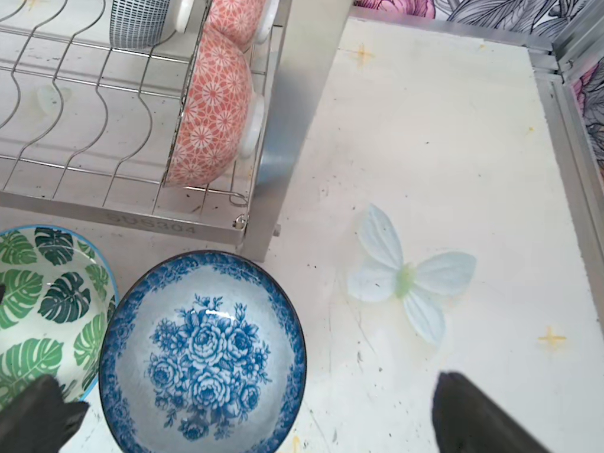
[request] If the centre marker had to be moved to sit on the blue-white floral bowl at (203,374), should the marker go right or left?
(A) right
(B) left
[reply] B
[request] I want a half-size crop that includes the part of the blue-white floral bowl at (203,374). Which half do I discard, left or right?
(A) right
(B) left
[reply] A
